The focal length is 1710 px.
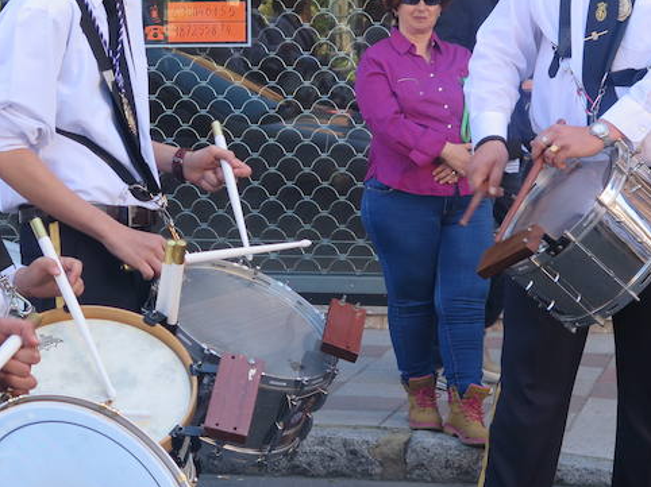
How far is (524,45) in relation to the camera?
490 cm

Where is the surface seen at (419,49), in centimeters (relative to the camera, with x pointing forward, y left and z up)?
(696, -38, 79)

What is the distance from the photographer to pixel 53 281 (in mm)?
3574

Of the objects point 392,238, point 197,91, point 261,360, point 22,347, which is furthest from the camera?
point 197,91

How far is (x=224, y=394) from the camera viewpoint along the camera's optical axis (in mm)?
3982

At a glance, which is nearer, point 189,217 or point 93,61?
point 93,61

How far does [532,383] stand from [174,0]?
512 cm

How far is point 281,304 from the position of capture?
4571 mm

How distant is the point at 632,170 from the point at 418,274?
2.60m

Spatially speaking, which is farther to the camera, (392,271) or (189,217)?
(189,217)

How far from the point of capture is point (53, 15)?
429 cm

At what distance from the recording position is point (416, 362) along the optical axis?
687 cm

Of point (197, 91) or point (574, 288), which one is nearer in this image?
point (574, 288)

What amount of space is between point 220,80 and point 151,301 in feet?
17.1

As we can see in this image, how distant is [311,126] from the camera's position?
30.5 ft

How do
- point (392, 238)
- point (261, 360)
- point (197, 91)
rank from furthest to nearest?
point (197, 91) > point (392, 238) > point (261, 360)

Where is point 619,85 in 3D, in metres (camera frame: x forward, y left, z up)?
(4.57, -0.78, 0.42)

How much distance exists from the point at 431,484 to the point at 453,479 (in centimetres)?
9

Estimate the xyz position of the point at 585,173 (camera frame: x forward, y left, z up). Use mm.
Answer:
(4384, -661, 179)

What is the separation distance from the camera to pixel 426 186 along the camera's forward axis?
22.1 feet

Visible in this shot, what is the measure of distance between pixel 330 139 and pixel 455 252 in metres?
2.64

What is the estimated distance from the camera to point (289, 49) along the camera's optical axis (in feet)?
30.3

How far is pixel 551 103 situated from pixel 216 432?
1444 millimetres
